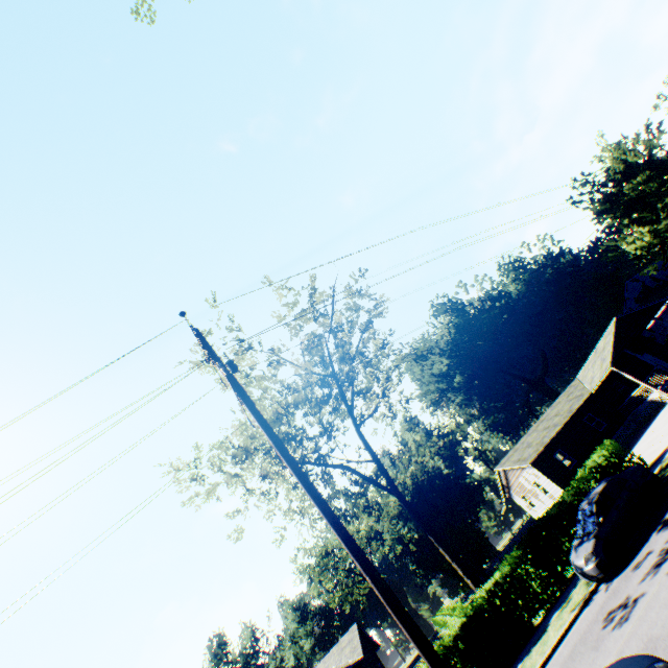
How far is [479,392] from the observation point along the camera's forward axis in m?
60.5

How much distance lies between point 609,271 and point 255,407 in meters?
87.6

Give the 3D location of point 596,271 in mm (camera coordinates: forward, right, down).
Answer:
(70000, 55016, -13016)

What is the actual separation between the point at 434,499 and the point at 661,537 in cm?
4802

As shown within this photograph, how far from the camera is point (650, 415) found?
1153 inches

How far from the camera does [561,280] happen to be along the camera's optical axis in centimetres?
5803

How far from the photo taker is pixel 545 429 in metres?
33.1

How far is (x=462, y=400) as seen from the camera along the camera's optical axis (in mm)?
55406

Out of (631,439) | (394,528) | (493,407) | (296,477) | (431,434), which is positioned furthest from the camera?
(431,434)

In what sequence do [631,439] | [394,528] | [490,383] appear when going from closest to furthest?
[631,439]
[394,528]
[490,383]

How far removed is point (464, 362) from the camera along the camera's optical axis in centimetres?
5962

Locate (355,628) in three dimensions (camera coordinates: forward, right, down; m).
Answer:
(28.58, 1.83, 25.23)

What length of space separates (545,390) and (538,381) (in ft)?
7.02

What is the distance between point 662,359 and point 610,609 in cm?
3521

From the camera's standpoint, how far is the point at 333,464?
78.3 ft

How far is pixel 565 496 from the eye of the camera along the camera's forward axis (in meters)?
16.9

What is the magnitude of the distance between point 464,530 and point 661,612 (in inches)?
2140

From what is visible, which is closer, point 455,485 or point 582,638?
point 582,638

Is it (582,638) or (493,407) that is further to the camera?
(493,407)

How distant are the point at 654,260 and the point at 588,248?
85.4m

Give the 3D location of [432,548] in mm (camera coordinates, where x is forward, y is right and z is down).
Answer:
(56406, 16657, 36223)

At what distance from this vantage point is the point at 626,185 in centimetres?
913
